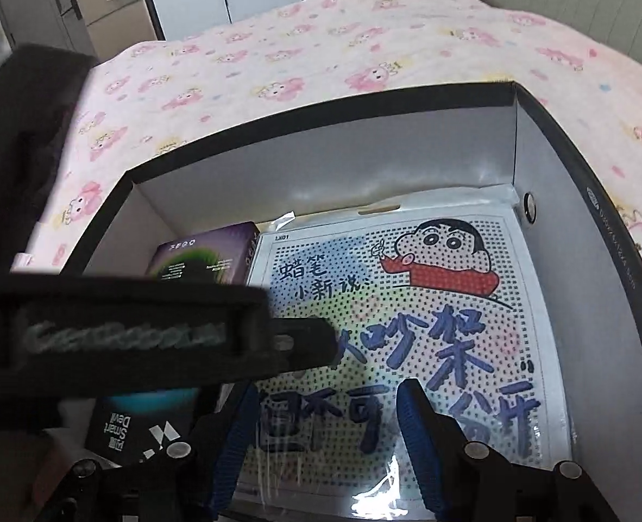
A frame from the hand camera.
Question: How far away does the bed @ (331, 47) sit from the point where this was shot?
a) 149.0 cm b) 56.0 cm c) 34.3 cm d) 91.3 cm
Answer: b

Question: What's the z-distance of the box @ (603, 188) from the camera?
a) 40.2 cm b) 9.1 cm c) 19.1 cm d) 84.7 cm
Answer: b

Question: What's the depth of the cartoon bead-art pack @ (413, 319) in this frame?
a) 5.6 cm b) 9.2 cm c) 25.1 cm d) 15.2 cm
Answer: d

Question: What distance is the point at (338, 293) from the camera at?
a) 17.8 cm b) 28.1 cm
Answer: a

